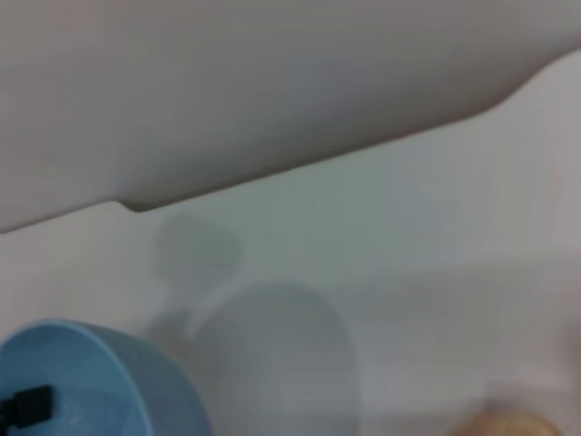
Q1. So how far away from us is point <556, 335> in this picture? Report lengths in cm. Just the number.
A1. 25.6

Q2. is the camera less than 50cm away from point <285, 22>
A2. Yes

Q3. What depth would a depth sensor at the camera report for point <488, 220>? Report lengths in cm. Just the number.
A3. 29.8

Q4. Is point <470, 311> more distant from the camera than 39cm?
A4. No

Q5. What is the depth value of point <392, 265>? Report lengths in cm. Just the number.
A5. 32.1

Q6. How far is point <441, 358> from me, looking through this camera? Report lengths in cm. Just the number.
A6. 28.3

